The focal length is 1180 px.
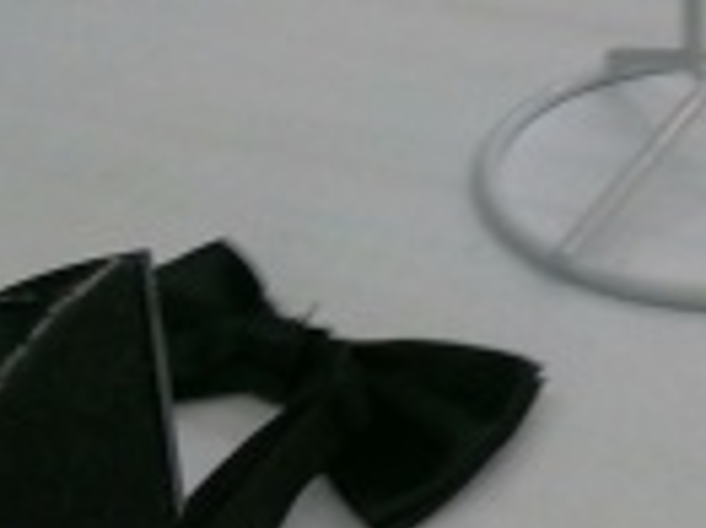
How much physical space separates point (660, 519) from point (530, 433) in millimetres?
35

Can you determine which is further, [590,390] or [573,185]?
[573,185]

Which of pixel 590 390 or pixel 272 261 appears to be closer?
pixel 590 390

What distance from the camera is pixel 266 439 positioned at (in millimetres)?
211

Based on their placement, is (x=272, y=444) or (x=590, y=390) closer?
(x=272, y=444)

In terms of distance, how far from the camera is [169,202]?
0.336 meters

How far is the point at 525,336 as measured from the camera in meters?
0.260

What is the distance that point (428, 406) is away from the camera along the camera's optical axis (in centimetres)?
22.8

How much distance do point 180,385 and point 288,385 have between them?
24mm

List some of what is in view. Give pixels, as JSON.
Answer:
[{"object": "bow tie", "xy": [326, 396]}]

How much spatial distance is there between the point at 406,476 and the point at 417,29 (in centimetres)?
23.7

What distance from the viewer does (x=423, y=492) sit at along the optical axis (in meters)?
0.214

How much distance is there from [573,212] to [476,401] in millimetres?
88

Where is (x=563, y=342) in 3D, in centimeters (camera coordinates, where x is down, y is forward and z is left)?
(1.7, 25.6, -4.7)

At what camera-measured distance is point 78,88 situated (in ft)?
1.355

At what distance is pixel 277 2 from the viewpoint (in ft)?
1.513

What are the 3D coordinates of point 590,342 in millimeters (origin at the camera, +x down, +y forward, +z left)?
(17, 255, -53)

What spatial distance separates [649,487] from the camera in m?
0.214
